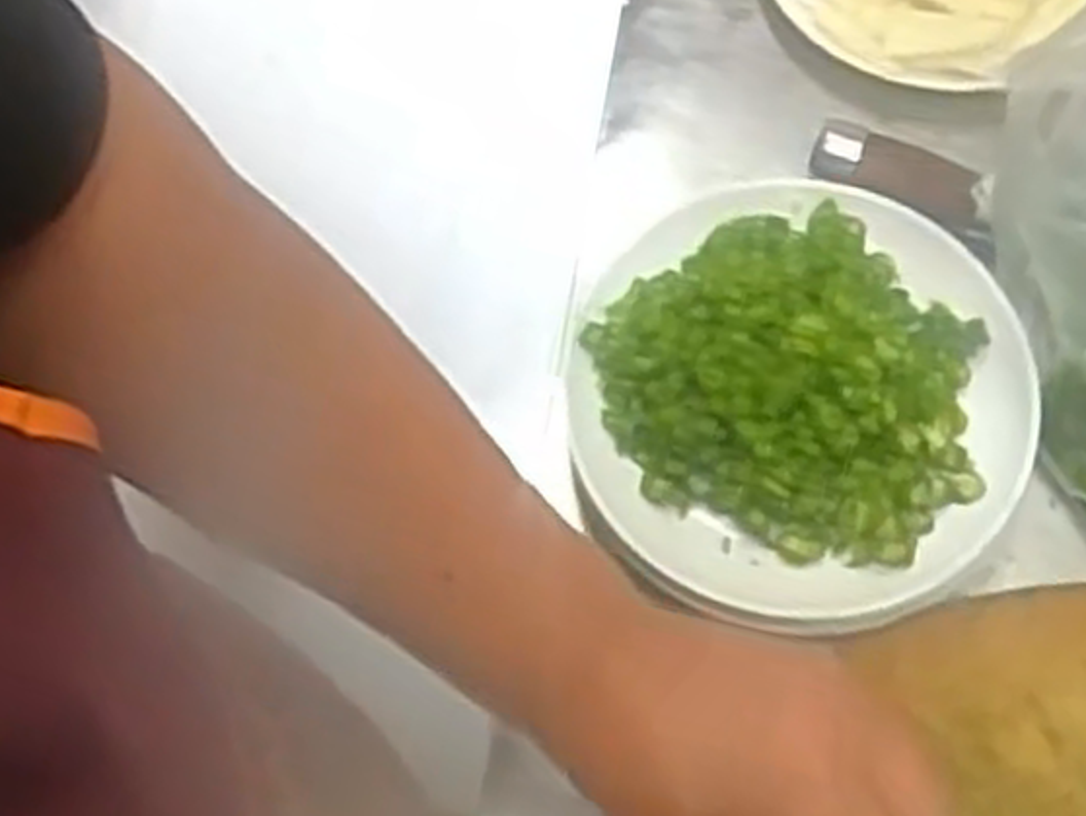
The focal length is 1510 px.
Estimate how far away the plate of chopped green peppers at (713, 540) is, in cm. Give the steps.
Edges: (567, 405), (1040, 405)
Real size ≈ 19.7 cm
Apparent size = 1040 - 567 = 473 px
Distance = focal length * real size / apparent size = 1510 * 19.7 / 473 = 62.9 cm
